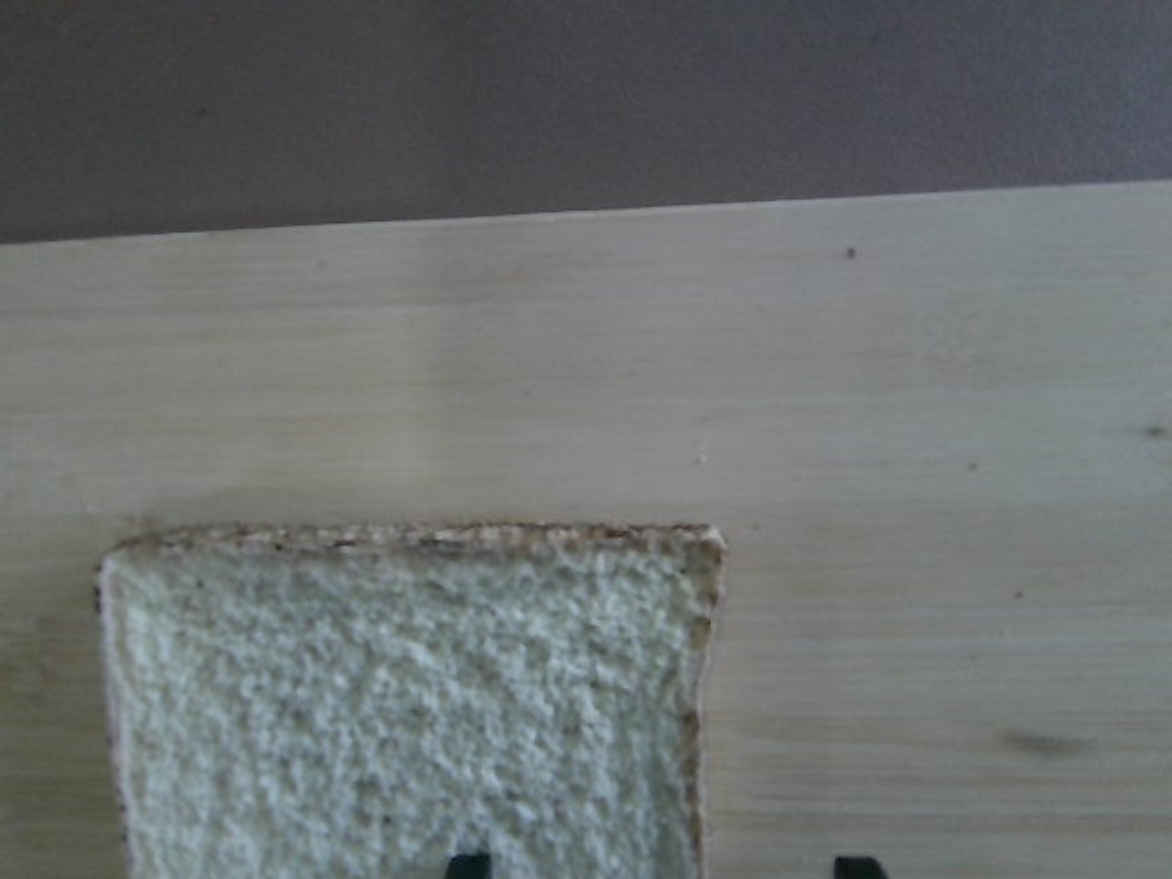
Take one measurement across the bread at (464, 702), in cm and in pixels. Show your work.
Actual size ≈ 10.8 cm
Opposite edges: (108, 702), (698, 702)
Apparent size = 698 − 108 = 590 px
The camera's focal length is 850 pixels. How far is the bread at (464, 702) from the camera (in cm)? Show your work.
Distance from the camera = focal length × actual size / apparent size = 850 × 10.8 / 590 = 15.6 cm
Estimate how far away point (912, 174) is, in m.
0.164
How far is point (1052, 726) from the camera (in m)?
0.152
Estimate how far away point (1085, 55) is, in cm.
16.1
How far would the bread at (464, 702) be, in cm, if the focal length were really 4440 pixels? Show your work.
Distance from the camera = focal length × actual size / apparent size = 4440 × 10.8 / 590 = 81.3 cm
